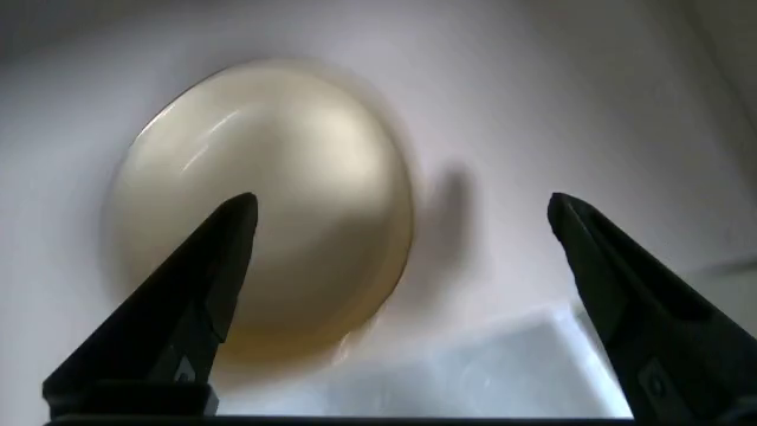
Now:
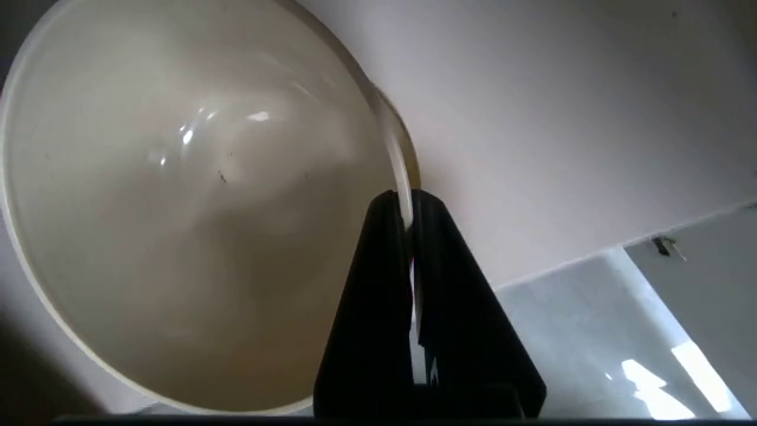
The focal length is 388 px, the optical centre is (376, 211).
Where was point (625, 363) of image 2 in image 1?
out of view
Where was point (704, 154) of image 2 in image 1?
[681, 212]
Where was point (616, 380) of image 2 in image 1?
out of view
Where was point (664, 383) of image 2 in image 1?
out of view
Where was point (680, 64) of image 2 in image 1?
[661, 128]
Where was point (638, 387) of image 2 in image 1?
out of view
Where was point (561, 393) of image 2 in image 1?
out of view
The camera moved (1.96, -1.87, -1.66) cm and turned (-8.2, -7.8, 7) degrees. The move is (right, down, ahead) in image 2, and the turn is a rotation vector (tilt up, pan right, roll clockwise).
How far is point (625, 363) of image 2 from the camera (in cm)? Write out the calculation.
Same point in image 1: out of view, so can't triangulate
Depth by eye ≈ 53.1 cm
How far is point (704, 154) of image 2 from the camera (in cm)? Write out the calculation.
Same point in image 1: (681, 212)
Lens distortion: small
With the camera's turn undone = (681, 212) rotated by (8.2, 7.8, -7) degrees = (778, 106)
Shift in x = 778 - 704 = 74 px
Pixels from centre = 778 - 376 = 402 px
Depth = (focal length · move right - pixels from centre · move ahead) / shift = (388 · 1.96 - 402 · (-1.66)) / 74 = (760.48 - (-667.32)) / 74 = 1427.8 / 74 = 19.3 cm
